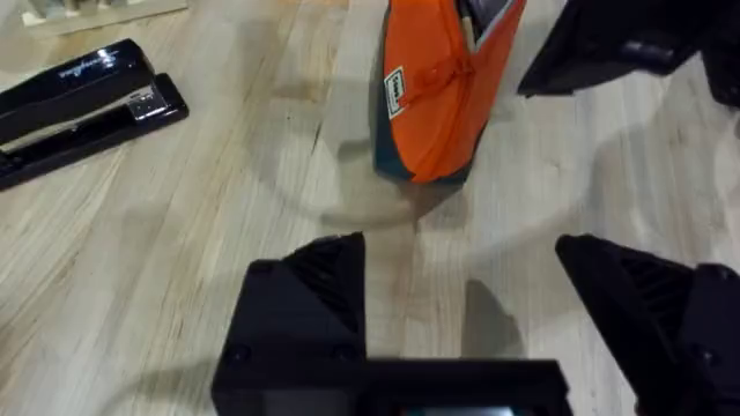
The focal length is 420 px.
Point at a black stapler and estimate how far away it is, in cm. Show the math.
Location: (96, 102)
Endpoints: (61, 65), (95, 151)
Apparent span = sqrt((95 - 61)^2 + (151 - 65)^2) = 92 px
Real span ≈ 6.3 cm
Distance = focal length * real span / apparent span = 420 * 6.3 / 92 = 28.8 cm
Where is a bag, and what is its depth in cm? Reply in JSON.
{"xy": [443, 65], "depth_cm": 27.5}
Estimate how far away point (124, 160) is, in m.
0.318
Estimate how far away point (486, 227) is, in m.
0.334
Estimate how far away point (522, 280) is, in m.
0.320
